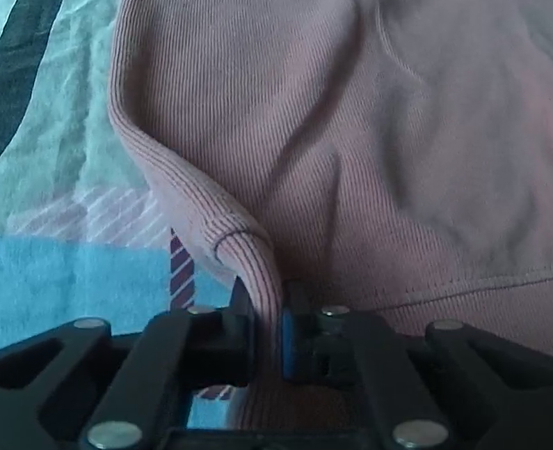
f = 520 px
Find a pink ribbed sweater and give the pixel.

x=421, y=81

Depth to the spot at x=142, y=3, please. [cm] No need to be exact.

23

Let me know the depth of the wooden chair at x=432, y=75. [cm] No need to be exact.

Can't see any wooden chair

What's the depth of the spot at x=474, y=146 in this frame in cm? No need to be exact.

22

